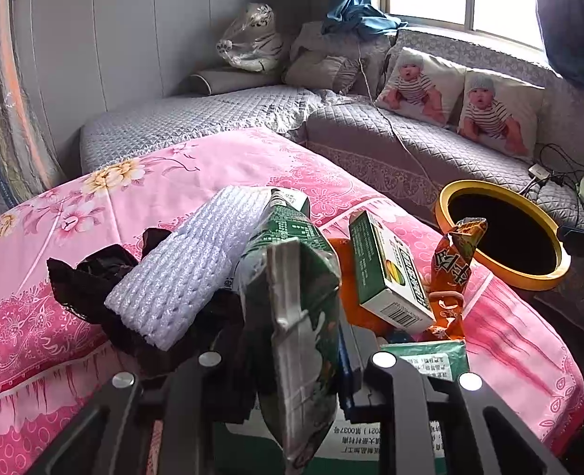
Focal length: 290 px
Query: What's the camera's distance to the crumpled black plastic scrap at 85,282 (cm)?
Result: 18.1 cm
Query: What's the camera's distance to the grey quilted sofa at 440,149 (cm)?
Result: 87.6 cm
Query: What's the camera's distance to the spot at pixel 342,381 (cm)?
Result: 7.7 cm
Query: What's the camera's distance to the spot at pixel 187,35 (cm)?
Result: 150.8 cm
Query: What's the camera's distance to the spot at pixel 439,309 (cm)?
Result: 21.6 cm
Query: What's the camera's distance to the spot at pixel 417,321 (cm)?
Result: 19.7 cm
